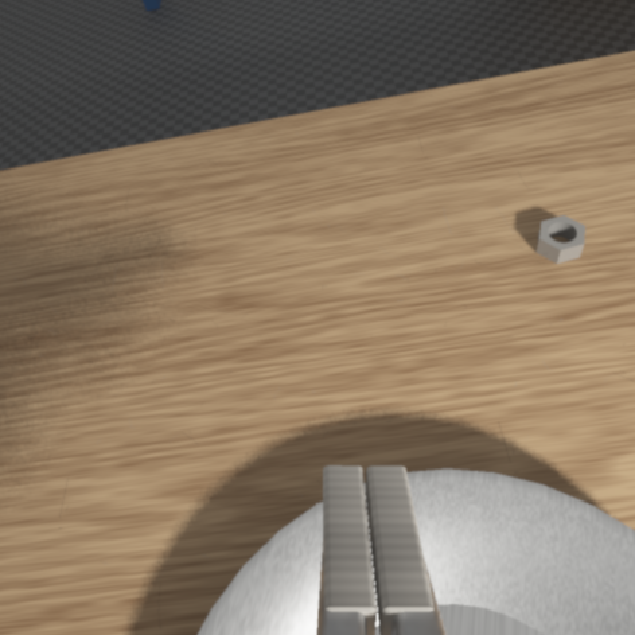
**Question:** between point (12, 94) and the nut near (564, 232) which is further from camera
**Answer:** point (12, 94)

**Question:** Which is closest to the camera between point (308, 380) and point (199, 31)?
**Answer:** point (308, 380)

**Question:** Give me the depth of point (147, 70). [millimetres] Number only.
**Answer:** 1600

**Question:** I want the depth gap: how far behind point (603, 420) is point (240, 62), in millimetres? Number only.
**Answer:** 1328

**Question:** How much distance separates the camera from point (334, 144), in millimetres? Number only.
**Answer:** 326

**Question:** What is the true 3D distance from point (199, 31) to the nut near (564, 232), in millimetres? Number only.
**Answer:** 1745

